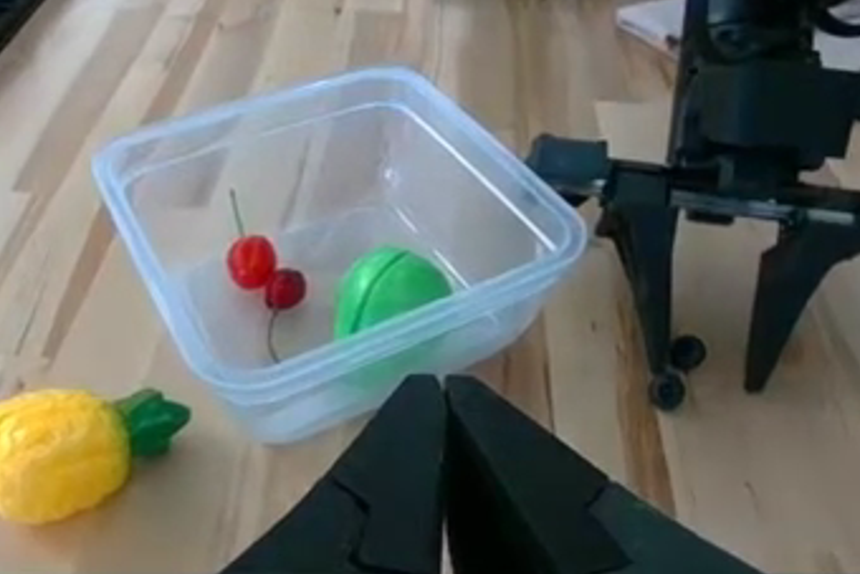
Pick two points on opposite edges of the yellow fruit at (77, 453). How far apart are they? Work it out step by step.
Real size ≈ 4.5 cm
Opposite edges: (77, 390), (77, 514)
Size in pixels = 514 - 390 = 124 px
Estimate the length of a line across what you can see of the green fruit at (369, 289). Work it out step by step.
Real size ≈ 4.5 cm
Opposite edges: (335, 305), (432, 263)
Size in pixels = sqrt((432 - 335)^2 + (305 - 263)^2) = 106 px
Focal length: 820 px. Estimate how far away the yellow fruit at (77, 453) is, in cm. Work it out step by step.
Depth = focal length * real size / size in pixels = 820 * 4.5 / 124 = 29.8 cm
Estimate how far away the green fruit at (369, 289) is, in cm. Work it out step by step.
Depth = focal length * real size / size in pixels = 820 * 4.5 / 106 = 34.8 cm
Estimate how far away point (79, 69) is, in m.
0.556
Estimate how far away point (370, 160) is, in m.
0.450
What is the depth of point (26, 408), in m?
0.295
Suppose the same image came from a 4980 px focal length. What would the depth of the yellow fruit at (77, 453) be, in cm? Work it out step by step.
Depth = focal length * real size / size in pixels = 4980 * 4.5 / 124 = 180.7 cm
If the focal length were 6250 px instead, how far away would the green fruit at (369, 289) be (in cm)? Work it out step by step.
Depth = focal length * real size / size in pixels = 6250 * 4.5 / 106 = 265.3 cm
